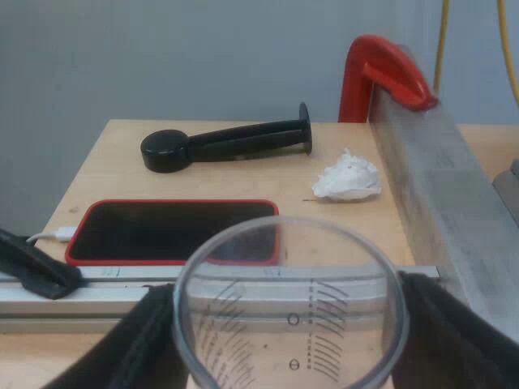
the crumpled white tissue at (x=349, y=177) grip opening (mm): 48
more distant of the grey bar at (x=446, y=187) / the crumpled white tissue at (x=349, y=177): crumpled white tissue
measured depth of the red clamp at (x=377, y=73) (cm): 46.2
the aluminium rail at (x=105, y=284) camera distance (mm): 298
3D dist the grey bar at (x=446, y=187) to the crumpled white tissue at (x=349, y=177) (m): 0.078
